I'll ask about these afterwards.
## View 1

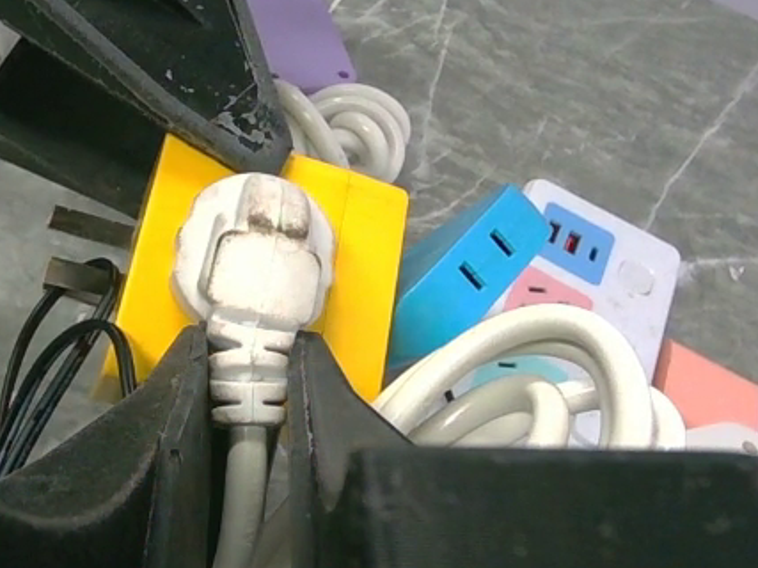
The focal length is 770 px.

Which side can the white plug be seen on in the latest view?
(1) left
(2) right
1
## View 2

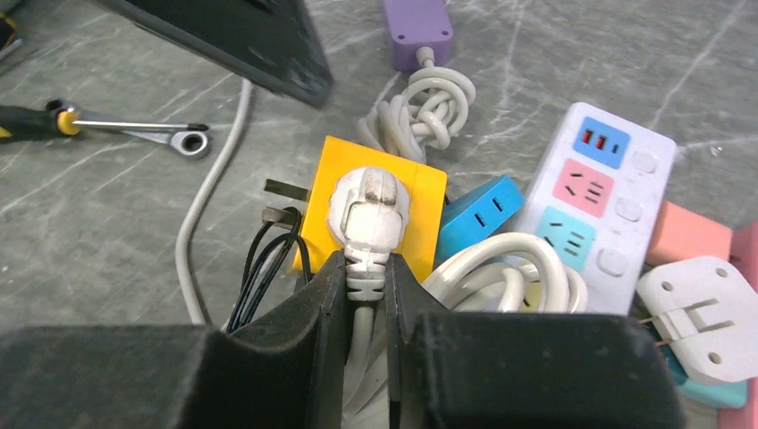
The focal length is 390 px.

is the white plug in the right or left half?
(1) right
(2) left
1
